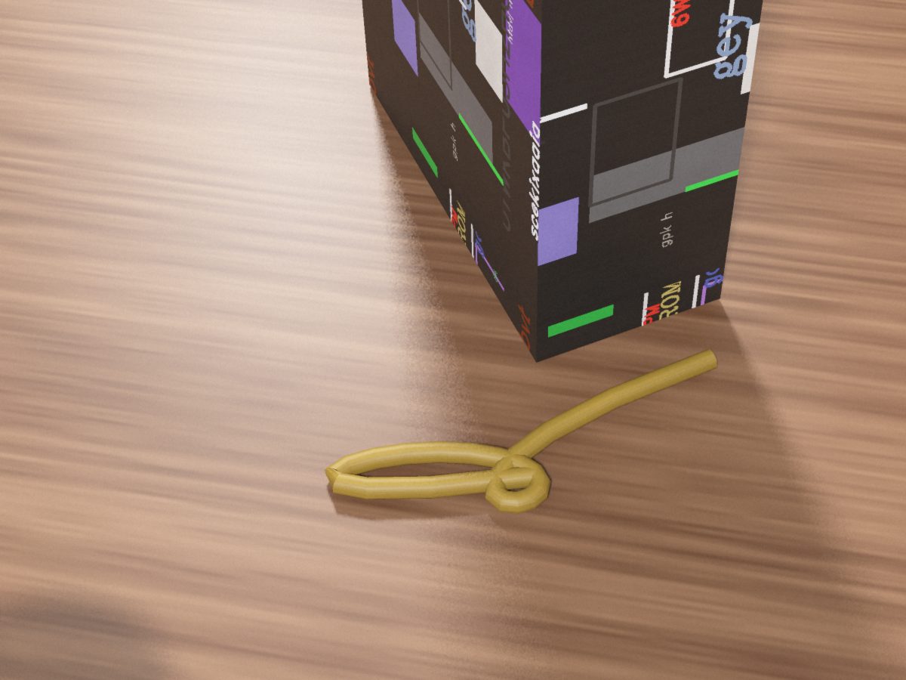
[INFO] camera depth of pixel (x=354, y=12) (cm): 60.9
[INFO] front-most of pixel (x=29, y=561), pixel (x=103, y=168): pixel (x=29, y=561)
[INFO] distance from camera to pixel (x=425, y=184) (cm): 54.8
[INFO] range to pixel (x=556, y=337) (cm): 48.9
